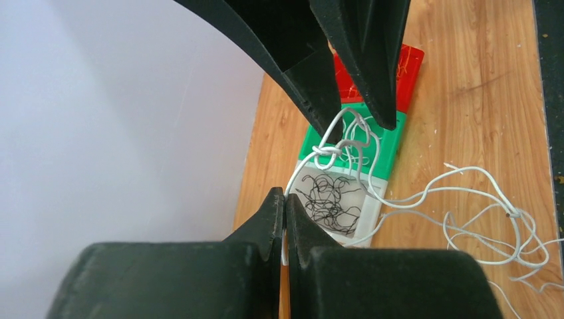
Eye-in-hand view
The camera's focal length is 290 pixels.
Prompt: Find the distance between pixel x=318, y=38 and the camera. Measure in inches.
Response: 6.5 inches

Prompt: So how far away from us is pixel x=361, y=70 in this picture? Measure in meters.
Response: 0.119 meters

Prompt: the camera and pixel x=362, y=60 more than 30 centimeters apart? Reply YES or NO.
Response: NO

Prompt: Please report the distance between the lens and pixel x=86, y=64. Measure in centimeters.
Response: 63.8 centimeters

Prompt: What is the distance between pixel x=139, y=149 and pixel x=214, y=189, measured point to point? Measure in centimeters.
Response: 22.4 centimeters

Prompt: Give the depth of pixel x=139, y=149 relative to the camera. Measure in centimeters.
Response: 69.2 centimeters

